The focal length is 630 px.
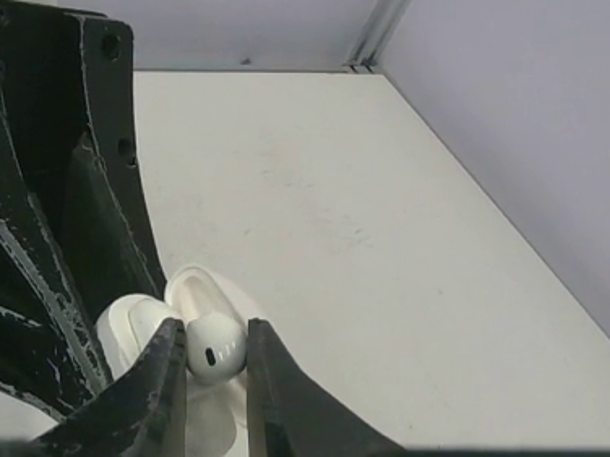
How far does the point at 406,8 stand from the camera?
906 mm

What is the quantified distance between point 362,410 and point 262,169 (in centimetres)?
27.5

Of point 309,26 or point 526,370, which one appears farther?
point 309,26

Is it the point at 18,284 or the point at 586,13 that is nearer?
the point at 18,284

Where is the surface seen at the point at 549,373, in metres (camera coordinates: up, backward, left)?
(-0.139, -0.625, -0.230)

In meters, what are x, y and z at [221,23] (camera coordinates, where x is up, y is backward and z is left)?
(0.262, -0.814, 0.109)

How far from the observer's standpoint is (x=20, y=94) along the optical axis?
181 millimetres

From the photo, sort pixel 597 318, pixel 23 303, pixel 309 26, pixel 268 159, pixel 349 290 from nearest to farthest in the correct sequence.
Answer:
1. pixel 23 303
2. pixel 349 290
3. pixel 268 159
4. pixel 597 318
5. pixel 309 26

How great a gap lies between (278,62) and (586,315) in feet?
1.694

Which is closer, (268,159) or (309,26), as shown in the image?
(268,159)

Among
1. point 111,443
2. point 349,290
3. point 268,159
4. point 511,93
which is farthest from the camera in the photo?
point 511,93

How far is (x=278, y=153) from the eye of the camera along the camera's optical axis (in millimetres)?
693

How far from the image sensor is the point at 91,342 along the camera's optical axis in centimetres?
15.5

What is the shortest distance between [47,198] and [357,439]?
148 mm

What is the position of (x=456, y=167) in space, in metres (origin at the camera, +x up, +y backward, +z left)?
(0.074, -0.818, -0.185)

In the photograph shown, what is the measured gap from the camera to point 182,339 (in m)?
0.127

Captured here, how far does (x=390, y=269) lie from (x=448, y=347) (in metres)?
0.093

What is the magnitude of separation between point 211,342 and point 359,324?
43.5cm

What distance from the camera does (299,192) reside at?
0.661 meters

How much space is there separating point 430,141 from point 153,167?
15.34 inches

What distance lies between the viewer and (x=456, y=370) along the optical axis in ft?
1.896

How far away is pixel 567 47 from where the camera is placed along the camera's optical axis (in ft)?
2.402

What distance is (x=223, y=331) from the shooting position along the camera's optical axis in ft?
0.469
